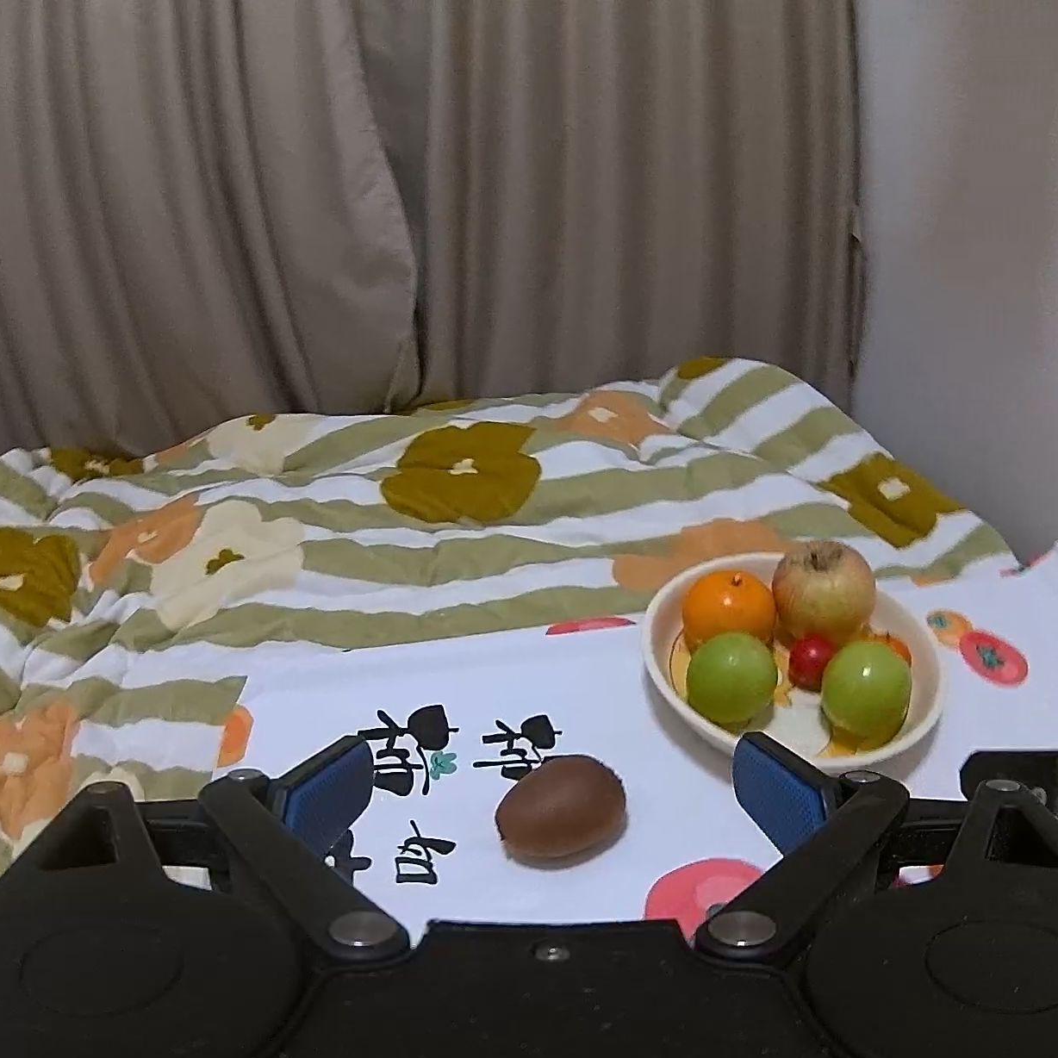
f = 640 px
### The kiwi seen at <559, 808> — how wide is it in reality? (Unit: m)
My estimate is 0.065 metres.

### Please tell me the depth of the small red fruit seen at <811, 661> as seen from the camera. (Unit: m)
Approximately 0.371 metres.

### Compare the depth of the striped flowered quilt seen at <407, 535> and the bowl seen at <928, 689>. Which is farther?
The striped flowered quilt, by depth.

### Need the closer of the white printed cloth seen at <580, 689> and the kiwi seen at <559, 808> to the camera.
The kiwi is nearer the lens.

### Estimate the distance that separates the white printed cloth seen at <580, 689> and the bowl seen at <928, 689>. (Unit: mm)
Just about 222 millimetres.

